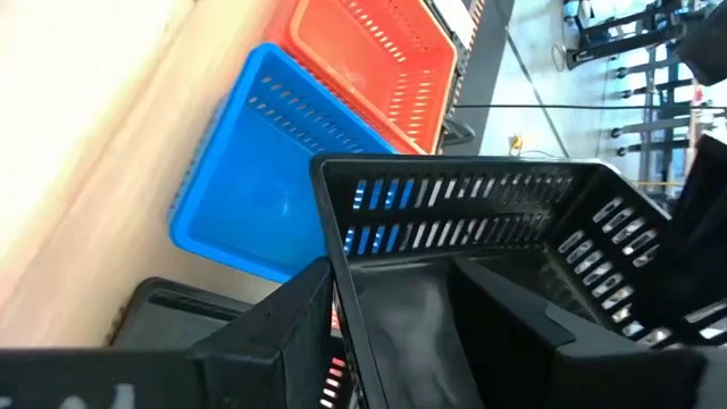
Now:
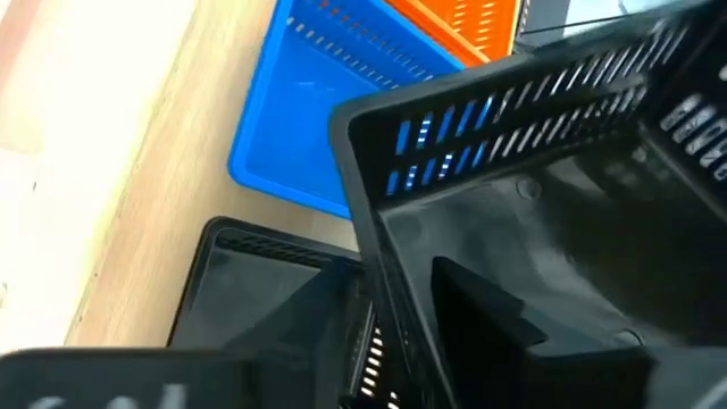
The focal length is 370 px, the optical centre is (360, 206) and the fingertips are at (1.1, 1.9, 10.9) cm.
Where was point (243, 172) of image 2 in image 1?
[185, 236]
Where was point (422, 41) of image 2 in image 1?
[361, 126]
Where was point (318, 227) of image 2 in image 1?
[254, 294]
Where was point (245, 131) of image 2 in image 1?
[193, 194]
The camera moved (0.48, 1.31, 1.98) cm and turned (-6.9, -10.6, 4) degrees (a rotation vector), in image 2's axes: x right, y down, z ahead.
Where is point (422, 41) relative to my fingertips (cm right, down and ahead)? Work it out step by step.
Same point in image 1: (361, 126)
Lens distortion: small
With the camera's turn undone = (361, 126) rotated by (6.9, 10.6, -4) degrees = (424, 74)
Disparity in y = 74 - 41 = 33 px
Pixels from centre = 74 - 206 = -132 px
Depth = (focal length · move down - pixels from centre · move ahead) / disparity = (370 · 1.31 - (-132) · 1.98) / 33 = (484.7 - (-261.36)) / 33 = 746.06 / 33 = 22.6 cm
Right of the camera = (x - centre x) · depth / focal length = (422 - 360) · 22.6 / 370 = 3.8 cm
Down from the camera = (y - centre y) · depth / focal length = (41 - 206) · 22.6 / 370 = -10.1 cm
From the fingertips = (right, down, depth) - fingertips = (3.8, -10.1, 22.6) - (1.1, 1.9, 10.9) = (2.7, -12.0, 11.7) cm
Between the fingers? no
